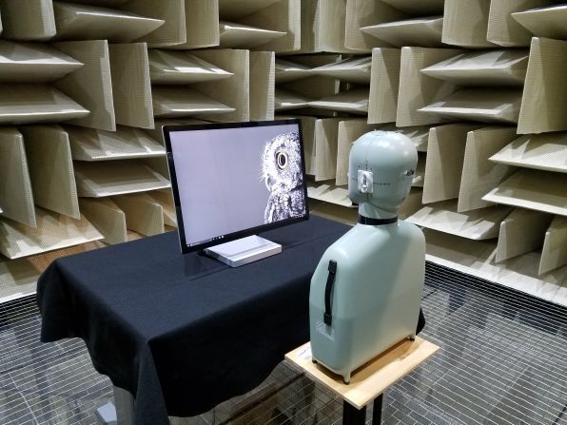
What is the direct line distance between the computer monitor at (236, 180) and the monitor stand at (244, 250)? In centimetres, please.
about 28.2 centimetres
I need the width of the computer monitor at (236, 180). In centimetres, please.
about 53.4 centimetres
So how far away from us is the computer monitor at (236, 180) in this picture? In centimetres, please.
about 241.5 centimetres
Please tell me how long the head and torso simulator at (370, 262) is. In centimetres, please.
about 81.3 centimetres
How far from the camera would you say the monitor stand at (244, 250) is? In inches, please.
about 97.2 inches
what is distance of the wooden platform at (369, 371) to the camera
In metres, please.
about 2.103 metres
